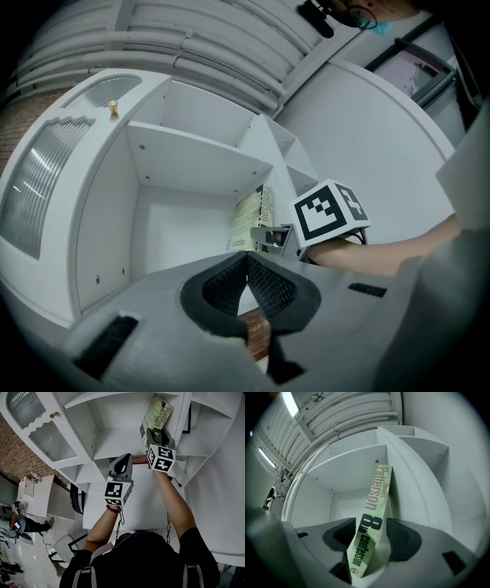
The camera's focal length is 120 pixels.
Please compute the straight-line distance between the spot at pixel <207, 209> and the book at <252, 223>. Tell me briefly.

It's about 202 millimetres.

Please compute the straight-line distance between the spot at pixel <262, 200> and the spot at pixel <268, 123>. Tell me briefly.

It's about 429 millimetres.

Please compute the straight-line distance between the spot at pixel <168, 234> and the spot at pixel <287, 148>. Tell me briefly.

It's about 723 millimetres.

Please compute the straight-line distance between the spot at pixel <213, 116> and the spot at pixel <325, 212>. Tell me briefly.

It's about 544 millimetres.

